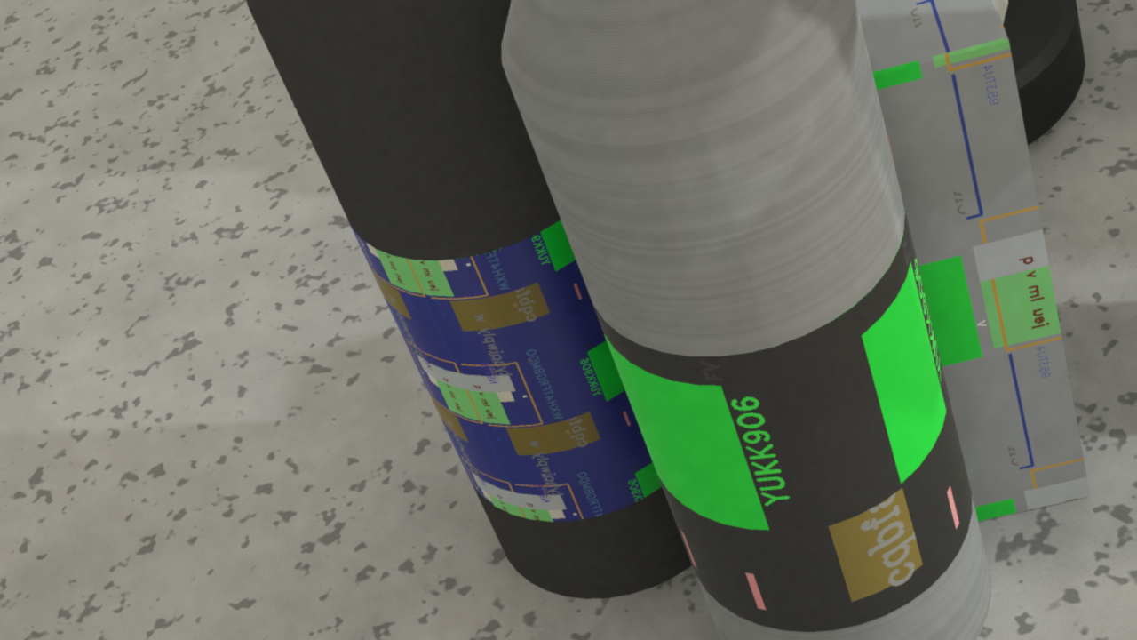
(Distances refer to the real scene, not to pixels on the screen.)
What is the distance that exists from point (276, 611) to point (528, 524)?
0.111 metres

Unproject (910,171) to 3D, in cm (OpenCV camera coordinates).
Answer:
(9.4, -4.1, 57.3)

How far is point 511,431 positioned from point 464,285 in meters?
0.062

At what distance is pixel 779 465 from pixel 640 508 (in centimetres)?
11.5

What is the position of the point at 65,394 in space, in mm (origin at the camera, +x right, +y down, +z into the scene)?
(-206, 30, 854)

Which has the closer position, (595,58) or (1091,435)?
(595,58)

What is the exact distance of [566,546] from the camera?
676 millimetres

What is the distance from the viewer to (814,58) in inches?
19.12

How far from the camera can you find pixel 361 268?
33.78 inches

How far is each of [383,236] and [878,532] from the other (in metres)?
0.163

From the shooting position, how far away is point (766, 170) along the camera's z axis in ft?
1.620

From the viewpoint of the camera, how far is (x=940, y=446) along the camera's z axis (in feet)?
1.926

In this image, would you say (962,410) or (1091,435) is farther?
(1091,435)

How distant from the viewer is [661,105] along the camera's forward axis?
0.479 m

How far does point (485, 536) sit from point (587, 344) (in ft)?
0.436

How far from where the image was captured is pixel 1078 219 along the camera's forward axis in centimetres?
75.8

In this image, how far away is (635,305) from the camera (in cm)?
53.1

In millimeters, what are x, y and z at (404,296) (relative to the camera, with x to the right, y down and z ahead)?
(-48, -7, 615)

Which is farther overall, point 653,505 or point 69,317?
point 69,317

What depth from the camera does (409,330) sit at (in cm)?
63.1

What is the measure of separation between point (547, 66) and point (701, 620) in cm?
24.5

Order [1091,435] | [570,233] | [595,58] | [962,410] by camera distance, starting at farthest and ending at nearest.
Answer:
[1091,435]
[962,410]
[570,233]
[595,58]

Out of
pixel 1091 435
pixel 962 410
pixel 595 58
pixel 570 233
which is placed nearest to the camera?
pixel 595 58
